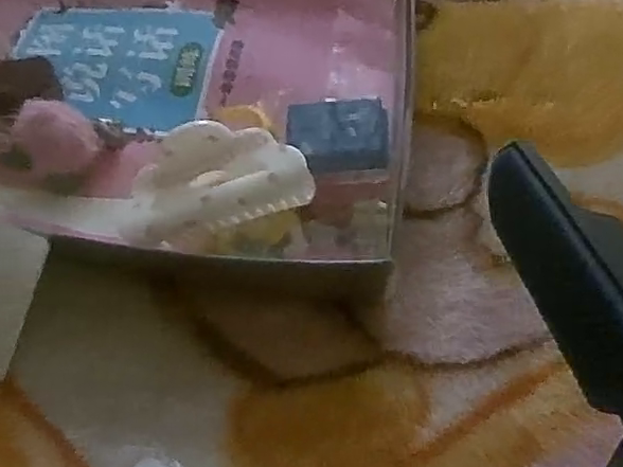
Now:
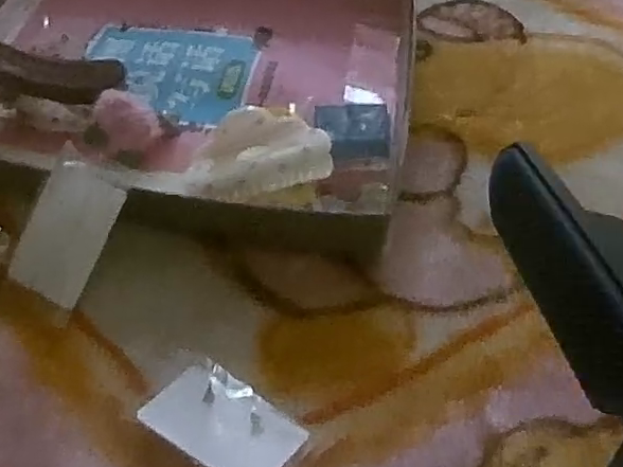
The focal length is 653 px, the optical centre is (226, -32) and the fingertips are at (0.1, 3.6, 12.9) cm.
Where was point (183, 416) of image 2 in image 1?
out of view
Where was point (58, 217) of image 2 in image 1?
out of view
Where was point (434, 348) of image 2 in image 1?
[453, 420]
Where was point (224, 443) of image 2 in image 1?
out of view
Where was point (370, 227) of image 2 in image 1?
[359, 273]
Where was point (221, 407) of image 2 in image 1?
out of view
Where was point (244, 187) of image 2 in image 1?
[196, 227]
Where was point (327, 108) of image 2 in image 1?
[305, 108]
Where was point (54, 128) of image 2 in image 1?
out of view
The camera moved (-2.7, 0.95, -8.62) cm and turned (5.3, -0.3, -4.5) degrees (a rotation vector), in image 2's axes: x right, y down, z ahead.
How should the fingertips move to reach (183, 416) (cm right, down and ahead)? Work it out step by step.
Match in image 1: out of view, so can't triangulate
Depth ≈ 22.3 cm
Right of the camera ≈ -1.8 cm
Down from the camera ≈ 18.6 cm
From the fingertips = (right, down, depth) − fingertips = (-1.8, 18.6, 22.3) − (0.1, 3.6, 12.9) = (-1.9, 15.0, 9.4) cm
Between the fingers? no
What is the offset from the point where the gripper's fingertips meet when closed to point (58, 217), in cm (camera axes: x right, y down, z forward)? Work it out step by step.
Match in image 1: out of view, so can't triangulate
Depth ≈ 29.9 cm
Right of the camera ≈ -8.3 cm
Down from the camera ≈ 12.4 cm
From the fingertips = (right, down, depth) − fingertips = (-8.3, 12.4, 29.9) − (0.1, 3.6, 12.9) = (-8.4, 8.8, 17.0) cm
Between the fingers? no
